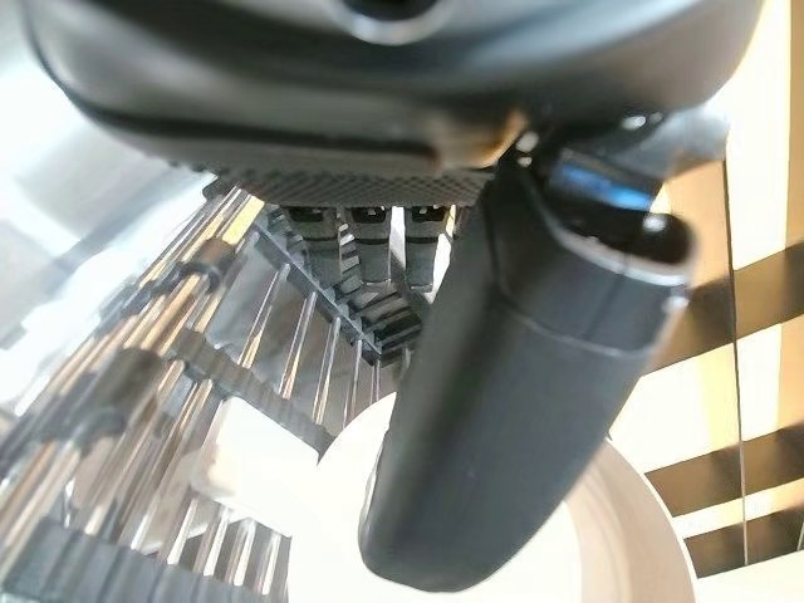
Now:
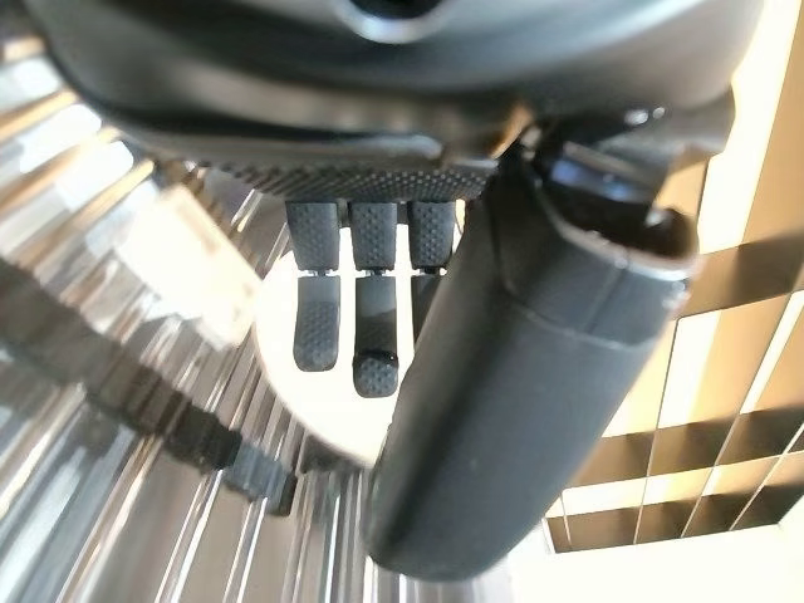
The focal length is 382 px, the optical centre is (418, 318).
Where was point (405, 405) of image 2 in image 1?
on the gripper
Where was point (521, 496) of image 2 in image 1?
on the gripper
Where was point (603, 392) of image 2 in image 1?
on the gripper
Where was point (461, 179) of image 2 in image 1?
on the gripper
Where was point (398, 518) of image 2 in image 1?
on the gripper
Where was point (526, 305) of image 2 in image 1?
on the gripper
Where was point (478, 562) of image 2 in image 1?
on the gripper
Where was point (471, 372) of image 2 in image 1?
on the gripper
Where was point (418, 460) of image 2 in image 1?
on the gripper
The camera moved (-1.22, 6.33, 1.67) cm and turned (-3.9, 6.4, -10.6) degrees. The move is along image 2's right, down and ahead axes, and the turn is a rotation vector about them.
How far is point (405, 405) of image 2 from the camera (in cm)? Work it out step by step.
Same point in image 1: it moves with the camera, so can't triangulate
Estimated depth: about 7.0 cm
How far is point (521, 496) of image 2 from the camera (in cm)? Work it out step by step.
Same point in image 1: it moves with the camera, so can't triangulate
Estimated depth: about 6.4 cm
